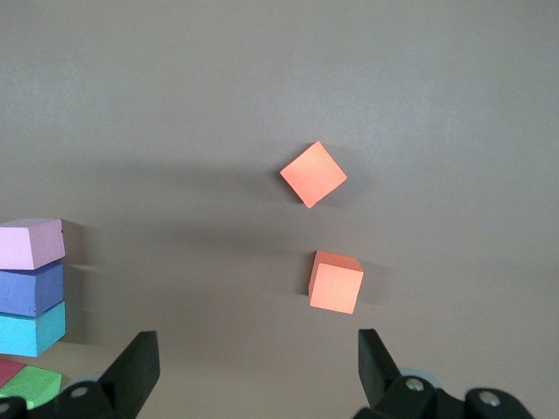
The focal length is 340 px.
Out of point column 310, row 39 and point column 251, row 291, which one is the farther away?
[1] point column 310, row 39 [2] point column 251, row 291
[2]

Straight-line distance, point column 495, row 358 to point column 310, row 39?
[1] 55cm [2] 16cm [3] 29cm [4] 101cm
[1]

Please report the distance between the lens and point column 519, row 350.
[1] 33cm [2] 51cm [3] 80cm [4] 126cm
[2]

Let me know the depth of point column 497, row 46.
[1] 72cm [2] 44cm
[2]

